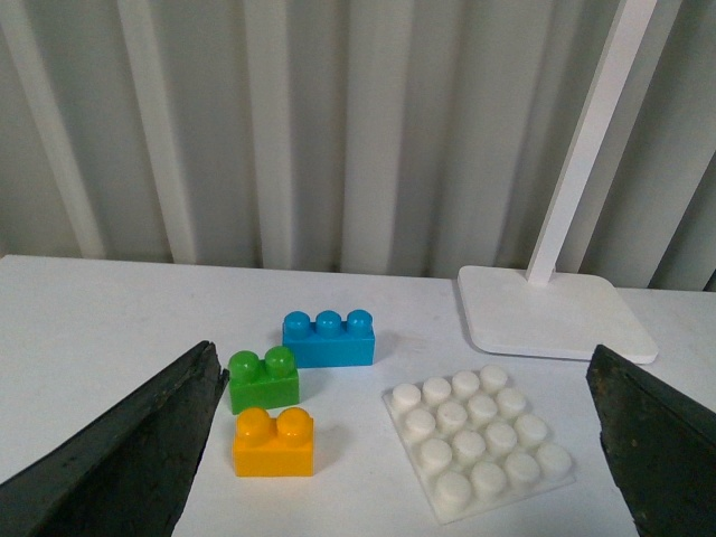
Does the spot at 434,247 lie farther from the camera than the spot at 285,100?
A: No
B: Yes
B
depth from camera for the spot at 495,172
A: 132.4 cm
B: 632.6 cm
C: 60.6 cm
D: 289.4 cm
C
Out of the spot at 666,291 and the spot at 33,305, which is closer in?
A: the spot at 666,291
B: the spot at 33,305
B
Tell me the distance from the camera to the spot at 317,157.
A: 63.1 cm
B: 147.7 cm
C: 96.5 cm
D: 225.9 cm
A
